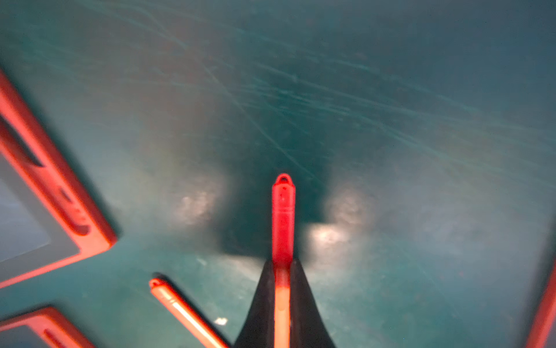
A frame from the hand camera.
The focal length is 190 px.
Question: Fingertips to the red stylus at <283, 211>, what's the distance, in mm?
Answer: 36 mm

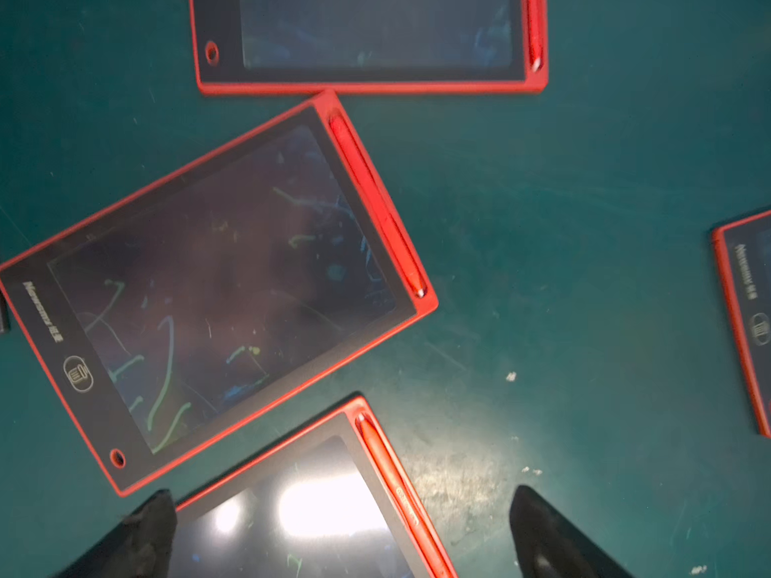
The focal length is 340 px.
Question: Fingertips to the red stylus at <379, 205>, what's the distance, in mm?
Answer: 159 mm

